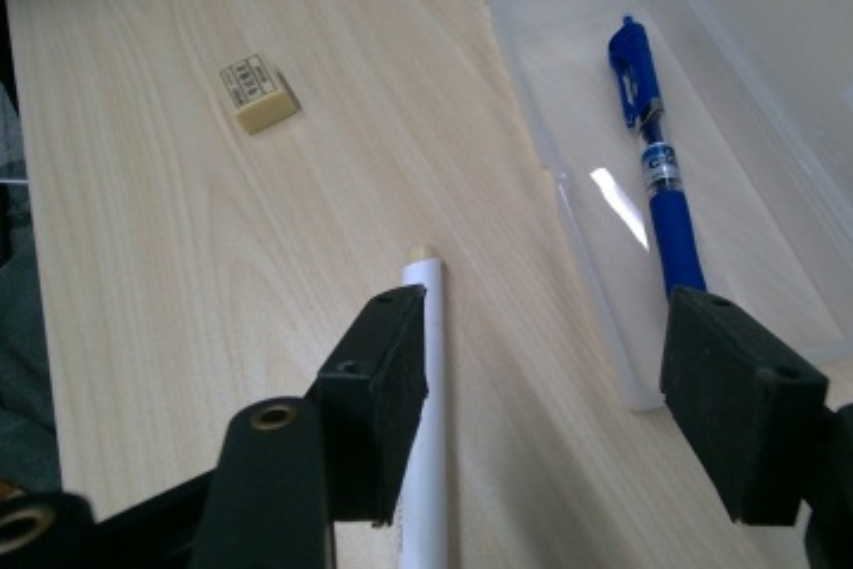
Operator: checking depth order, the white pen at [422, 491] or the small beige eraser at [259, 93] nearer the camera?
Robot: The white pen
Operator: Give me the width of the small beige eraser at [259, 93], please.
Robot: Roughly 0.9 inches
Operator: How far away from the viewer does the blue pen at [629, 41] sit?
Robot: Roughly 7.9 inches
